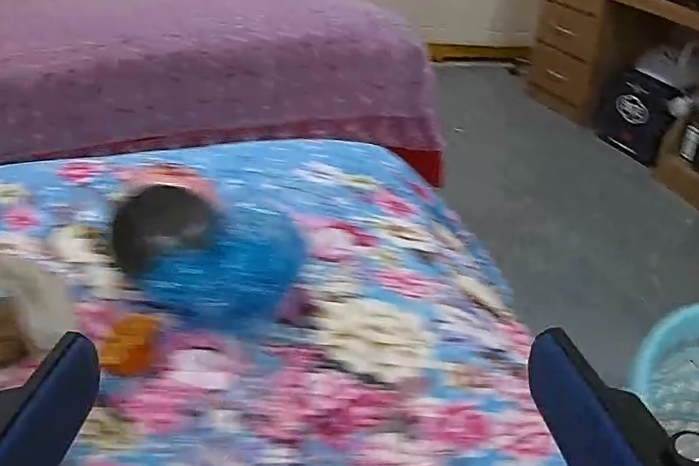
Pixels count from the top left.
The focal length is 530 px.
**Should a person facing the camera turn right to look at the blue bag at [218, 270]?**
yes

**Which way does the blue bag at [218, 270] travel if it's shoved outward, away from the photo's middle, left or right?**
left

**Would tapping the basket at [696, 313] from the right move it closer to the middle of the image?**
yes

